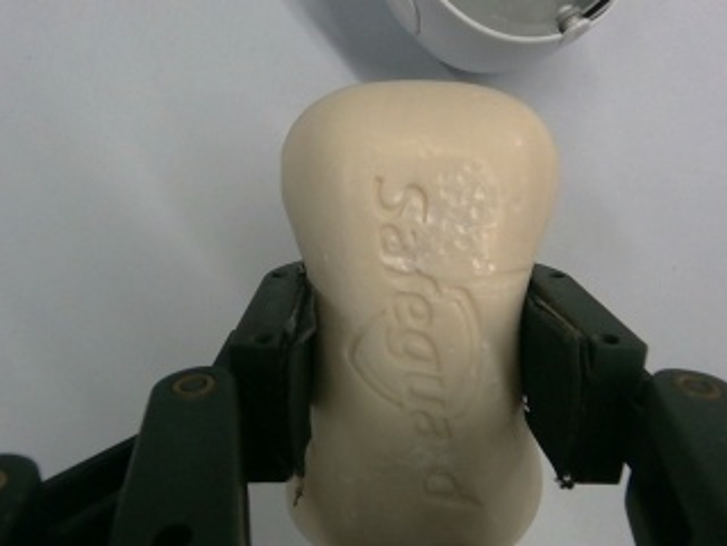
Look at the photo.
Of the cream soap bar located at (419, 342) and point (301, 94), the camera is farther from point (301, 94).
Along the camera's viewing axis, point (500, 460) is 8.0 cm out.
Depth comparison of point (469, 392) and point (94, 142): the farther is point (94, 142).
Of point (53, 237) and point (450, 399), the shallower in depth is point (450, 399).
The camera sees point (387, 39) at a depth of 19.5 cm.
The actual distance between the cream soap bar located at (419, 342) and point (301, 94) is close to 14.3 cm.
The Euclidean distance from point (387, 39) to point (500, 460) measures 16.9 cm.
